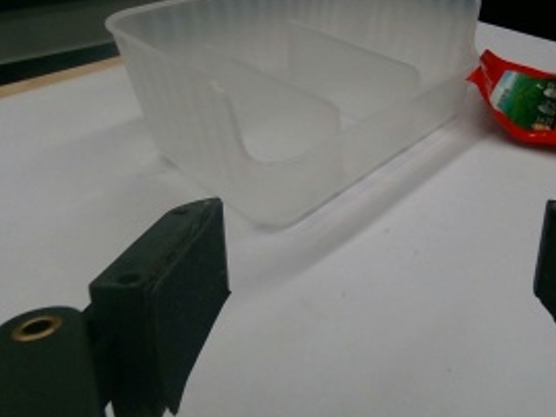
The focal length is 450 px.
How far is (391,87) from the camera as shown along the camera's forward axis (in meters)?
0.301

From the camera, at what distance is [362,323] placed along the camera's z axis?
0.693 feet

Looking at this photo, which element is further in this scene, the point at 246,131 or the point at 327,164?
the point at 246,131

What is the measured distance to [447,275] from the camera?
229 mm

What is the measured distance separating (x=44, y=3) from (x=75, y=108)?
1.466 metres

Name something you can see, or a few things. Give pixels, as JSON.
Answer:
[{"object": "tray", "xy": [302, 79]}]

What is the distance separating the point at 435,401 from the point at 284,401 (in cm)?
6.2

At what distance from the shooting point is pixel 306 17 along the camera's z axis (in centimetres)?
36.8

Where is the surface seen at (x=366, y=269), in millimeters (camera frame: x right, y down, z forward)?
(48, 33, 236)

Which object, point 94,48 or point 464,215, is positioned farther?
point 94,48

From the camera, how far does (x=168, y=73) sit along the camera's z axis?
9.29 inches

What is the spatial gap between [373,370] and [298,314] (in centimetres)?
4.4

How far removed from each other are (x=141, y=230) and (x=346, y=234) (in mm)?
118

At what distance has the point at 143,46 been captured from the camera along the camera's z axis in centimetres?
23.7

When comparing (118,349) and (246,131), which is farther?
(246,131)

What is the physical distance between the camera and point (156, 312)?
69 millimetres

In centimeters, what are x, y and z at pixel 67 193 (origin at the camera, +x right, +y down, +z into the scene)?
(-13.0, -1.0, 30.1)

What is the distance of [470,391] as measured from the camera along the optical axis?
0.181 m
